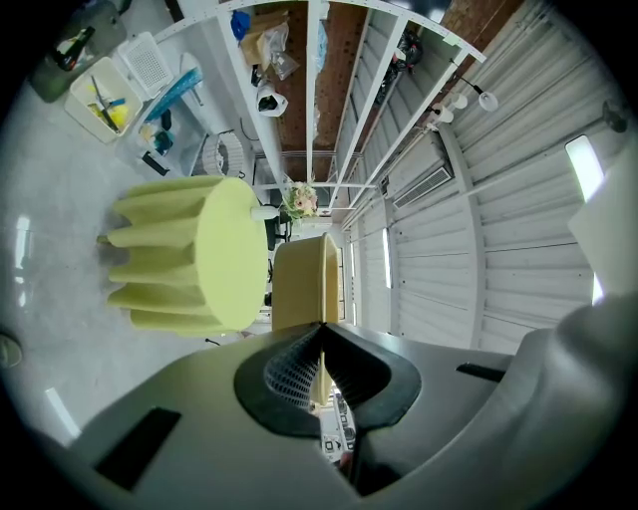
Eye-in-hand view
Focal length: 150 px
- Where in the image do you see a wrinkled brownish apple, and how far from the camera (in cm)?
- I can't answer that: there isn't a wrinkled brownish apple in the photo.
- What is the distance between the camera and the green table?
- The camera is 39 centimetres from the green table.
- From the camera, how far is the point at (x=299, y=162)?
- That's 257 centimetres.
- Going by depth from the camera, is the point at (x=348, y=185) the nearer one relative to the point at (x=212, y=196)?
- no
